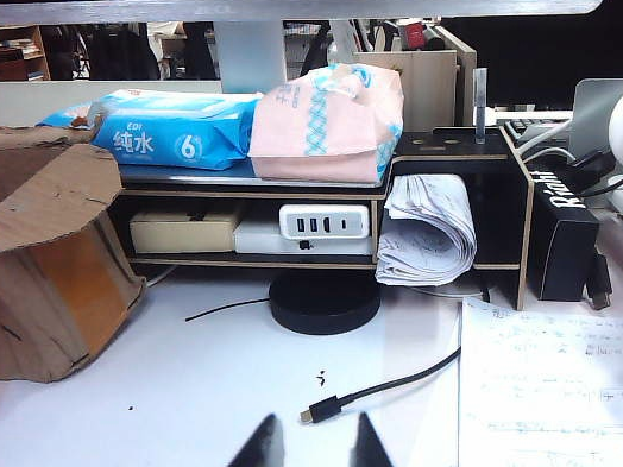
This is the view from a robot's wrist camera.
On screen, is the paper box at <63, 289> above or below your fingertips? In the shot, the paper box at <63, 289> is above the fingertips.
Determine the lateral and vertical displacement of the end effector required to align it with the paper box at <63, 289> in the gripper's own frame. It's 0.209 meters left and 0.160 meters down in the gripper's frame.
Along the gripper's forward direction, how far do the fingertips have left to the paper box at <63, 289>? 0.223 meters more.
